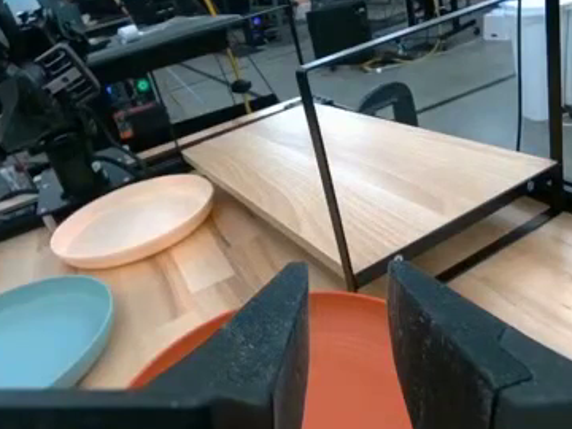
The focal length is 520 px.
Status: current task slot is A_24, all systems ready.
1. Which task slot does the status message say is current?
The current task slot is A_24.
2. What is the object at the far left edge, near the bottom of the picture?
A light blue plate
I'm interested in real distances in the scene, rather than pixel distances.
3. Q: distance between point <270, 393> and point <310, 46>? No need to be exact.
447 cm.
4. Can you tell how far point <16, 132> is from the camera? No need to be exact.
46 cm.
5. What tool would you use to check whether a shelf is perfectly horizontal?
A spirit level
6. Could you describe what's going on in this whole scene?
A dark gripper reaches over a wooden tabletop that holds several round plates in different colours. Beside them stands a black metal frame with a wooden shelf board. Behind the table is a cluttered workspace with cables and equipment on a grey floor.
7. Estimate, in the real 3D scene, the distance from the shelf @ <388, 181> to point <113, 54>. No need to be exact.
92 cm.
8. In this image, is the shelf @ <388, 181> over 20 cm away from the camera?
Yep.
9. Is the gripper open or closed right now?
Open
